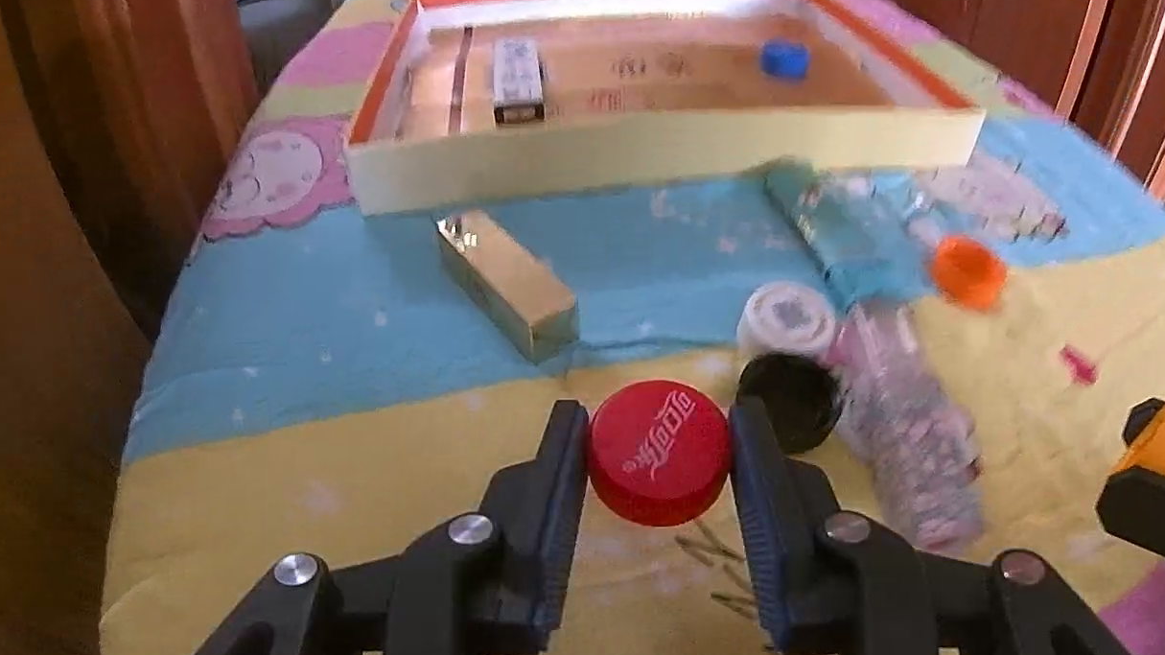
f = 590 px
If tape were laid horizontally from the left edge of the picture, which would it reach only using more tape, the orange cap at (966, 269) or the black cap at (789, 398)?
the orange cap

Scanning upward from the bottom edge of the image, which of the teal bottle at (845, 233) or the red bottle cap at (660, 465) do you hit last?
the teal bottle

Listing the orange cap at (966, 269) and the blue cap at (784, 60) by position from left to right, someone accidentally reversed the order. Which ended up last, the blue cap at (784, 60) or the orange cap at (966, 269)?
the blue cap

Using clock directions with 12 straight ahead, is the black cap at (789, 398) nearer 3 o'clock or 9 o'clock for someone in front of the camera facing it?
9 o'clock

